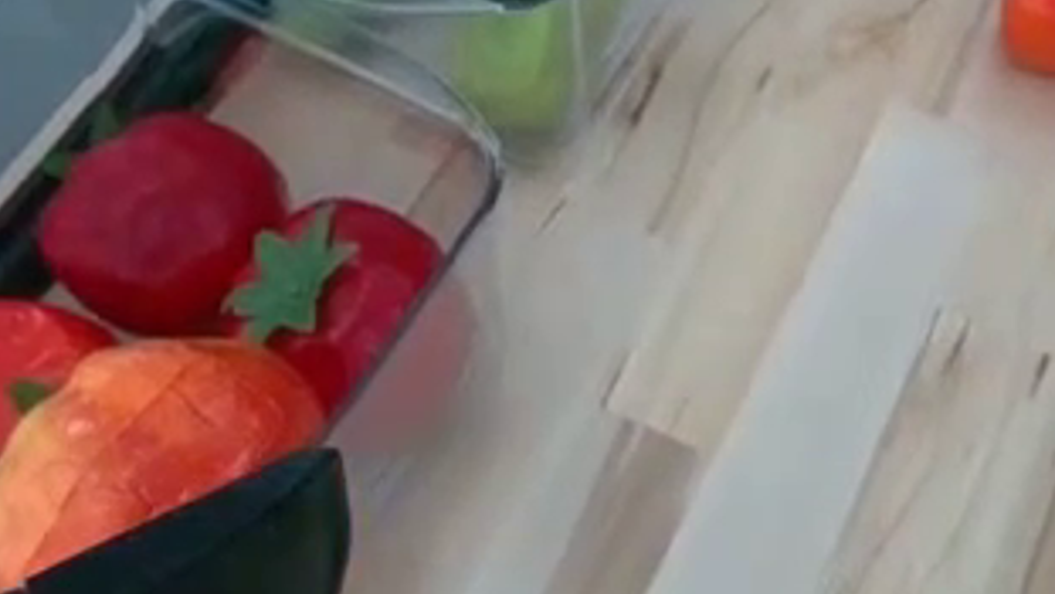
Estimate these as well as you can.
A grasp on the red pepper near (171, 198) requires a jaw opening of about 56 millimeters.
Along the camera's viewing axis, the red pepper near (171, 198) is 313 millimeters out.
